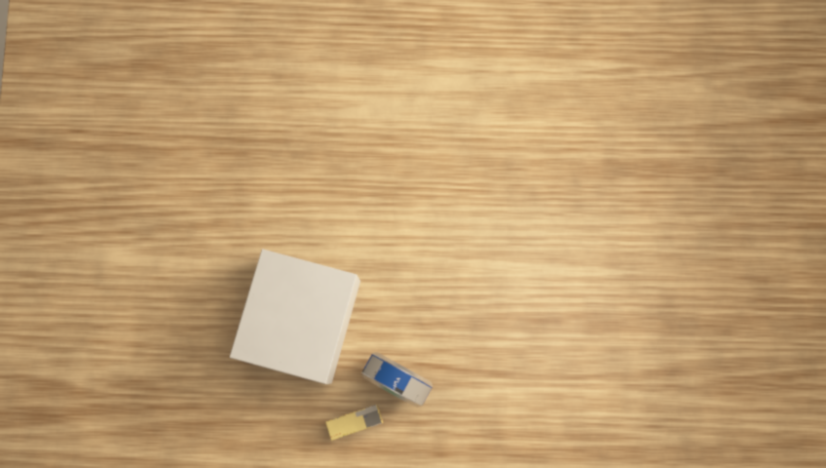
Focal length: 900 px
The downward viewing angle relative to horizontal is 81 deg.
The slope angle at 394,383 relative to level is 1 deg.
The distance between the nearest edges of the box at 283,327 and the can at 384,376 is 3.6 cm.
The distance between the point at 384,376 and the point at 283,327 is 13.5 cm.
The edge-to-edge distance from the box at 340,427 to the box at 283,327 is 4.3 cm.
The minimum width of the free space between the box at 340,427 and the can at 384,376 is 2.2 cm.
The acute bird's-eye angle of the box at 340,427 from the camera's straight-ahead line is 72 deg.
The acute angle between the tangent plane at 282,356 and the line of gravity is 90 deg.
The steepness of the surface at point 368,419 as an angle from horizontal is 0 deg.
